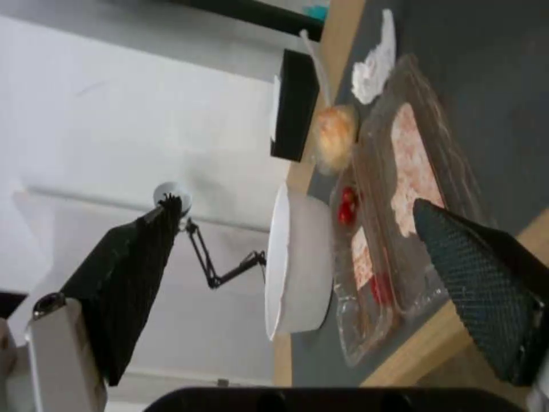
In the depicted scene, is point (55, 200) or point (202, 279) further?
point (202, 279)

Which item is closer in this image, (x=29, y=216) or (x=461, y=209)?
(x=461, y=209)

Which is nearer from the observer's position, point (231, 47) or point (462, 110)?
point (462, 110)

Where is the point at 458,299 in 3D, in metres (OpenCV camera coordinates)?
(0.062, 0.024, 0.095)

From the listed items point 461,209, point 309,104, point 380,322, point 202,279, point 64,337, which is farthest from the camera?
point 202,279

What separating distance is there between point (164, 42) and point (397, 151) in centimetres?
77.6

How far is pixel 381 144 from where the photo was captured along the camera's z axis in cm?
37.4

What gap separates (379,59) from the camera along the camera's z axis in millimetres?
395

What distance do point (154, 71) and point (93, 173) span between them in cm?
44.5

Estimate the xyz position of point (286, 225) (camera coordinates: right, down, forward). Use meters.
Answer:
(0.023, 0.035, 0.642)

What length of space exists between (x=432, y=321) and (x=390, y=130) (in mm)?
185

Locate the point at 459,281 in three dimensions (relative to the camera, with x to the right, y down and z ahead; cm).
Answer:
(6.2, 1.9, 9.4)

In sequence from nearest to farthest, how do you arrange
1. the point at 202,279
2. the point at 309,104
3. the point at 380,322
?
1. the point at 380,322
2. the point at 309,104
3. the point at 202,279

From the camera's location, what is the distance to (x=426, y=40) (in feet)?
1.02

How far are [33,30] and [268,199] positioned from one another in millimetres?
824

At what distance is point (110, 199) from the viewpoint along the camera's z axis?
3.707 feet

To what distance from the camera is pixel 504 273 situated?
0.249 ft

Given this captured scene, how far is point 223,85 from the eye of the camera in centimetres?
87.5

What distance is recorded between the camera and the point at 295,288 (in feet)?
1.52

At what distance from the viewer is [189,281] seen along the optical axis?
137.3 centimetres

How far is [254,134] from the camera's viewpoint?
38.50 inches

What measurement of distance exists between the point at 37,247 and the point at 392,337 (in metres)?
1.54
